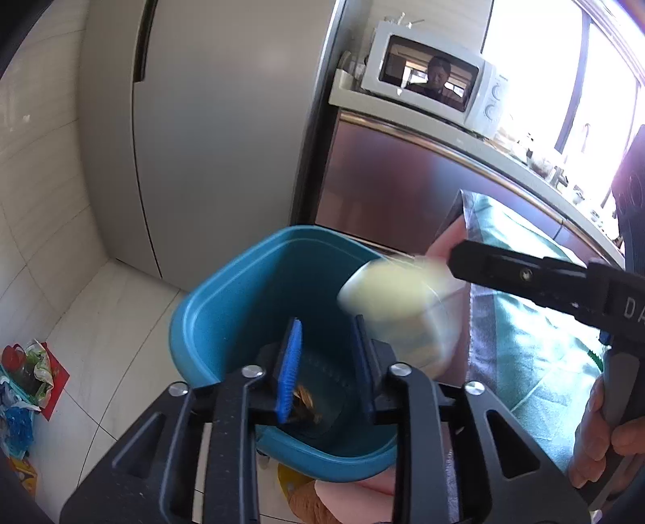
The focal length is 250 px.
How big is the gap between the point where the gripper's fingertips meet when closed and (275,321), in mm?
204

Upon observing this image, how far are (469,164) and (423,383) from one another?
58.9 centimetres

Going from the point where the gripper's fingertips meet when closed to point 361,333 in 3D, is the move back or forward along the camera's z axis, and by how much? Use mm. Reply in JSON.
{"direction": "back", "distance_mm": 29}

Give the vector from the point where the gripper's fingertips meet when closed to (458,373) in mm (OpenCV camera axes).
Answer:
(92, 44, 9)

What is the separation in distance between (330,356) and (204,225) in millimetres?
548

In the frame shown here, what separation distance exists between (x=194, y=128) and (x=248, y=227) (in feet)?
0.991

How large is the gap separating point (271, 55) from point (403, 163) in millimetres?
383

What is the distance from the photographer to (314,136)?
1.724 ft

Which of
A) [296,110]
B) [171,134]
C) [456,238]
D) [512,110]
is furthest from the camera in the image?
[512,110]

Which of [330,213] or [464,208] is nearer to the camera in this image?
[464,208]

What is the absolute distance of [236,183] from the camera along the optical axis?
56.0 cm

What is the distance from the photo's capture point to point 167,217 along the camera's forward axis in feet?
2.237

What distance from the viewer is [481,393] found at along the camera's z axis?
0.200ft

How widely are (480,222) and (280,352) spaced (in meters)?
0.314

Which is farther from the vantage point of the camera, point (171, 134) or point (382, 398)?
point (171, 134)

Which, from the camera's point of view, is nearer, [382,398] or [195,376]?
[382,398]

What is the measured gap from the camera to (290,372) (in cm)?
8.4

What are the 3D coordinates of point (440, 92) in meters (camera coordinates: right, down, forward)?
(0.340, -0.491, 0.548)

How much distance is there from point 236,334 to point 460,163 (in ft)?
1.888

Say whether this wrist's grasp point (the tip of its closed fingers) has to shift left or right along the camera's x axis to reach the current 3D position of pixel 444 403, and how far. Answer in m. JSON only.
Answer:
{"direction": "right", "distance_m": 0.040}

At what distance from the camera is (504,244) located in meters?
0.240

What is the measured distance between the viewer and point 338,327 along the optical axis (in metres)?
0.309

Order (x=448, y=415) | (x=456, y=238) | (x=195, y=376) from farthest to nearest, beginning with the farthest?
(x=456, y=238)
(x=195, y=376)
(x=448, y=415)

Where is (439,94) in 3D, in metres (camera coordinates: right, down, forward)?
(0.338, -0.485, 0.553)

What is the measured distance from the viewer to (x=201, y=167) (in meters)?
0.546

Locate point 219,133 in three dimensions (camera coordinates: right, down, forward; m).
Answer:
(-0.243, -0.290, 0.482)

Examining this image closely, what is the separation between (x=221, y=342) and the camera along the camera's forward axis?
22.5 cm
